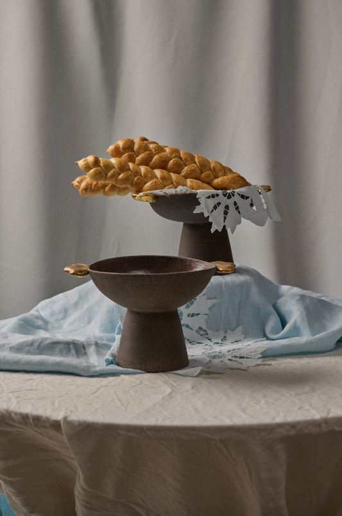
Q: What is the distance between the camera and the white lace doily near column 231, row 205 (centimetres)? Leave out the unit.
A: 156.4
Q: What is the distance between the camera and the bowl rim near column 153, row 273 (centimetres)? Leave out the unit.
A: 136.9
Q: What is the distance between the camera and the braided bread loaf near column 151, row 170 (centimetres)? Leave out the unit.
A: 160.9
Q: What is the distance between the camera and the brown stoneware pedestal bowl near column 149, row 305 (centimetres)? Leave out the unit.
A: 133.5
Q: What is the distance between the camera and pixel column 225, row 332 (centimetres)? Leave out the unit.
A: 158.9
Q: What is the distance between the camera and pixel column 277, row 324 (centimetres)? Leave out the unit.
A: 159.2
